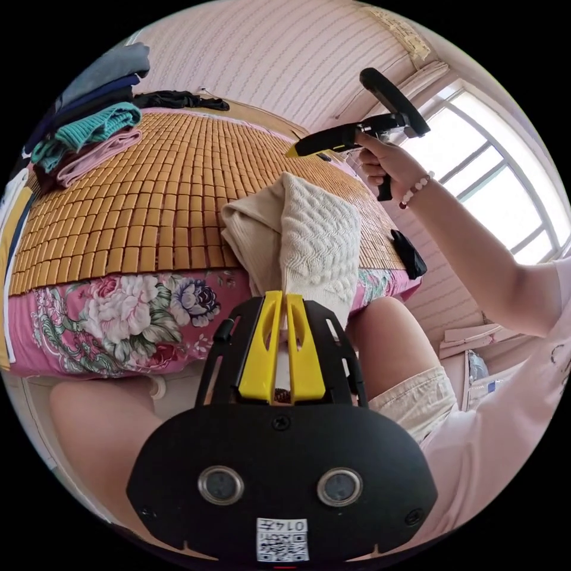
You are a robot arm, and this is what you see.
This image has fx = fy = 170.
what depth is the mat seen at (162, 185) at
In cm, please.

29 cm

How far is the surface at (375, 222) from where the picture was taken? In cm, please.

99 cm

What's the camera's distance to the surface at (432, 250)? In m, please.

1.62 m

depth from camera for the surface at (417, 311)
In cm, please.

189 cm

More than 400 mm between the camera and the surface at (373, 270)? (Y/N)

Y

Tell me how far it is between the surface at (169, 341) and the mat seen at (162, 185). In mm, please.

363 mm

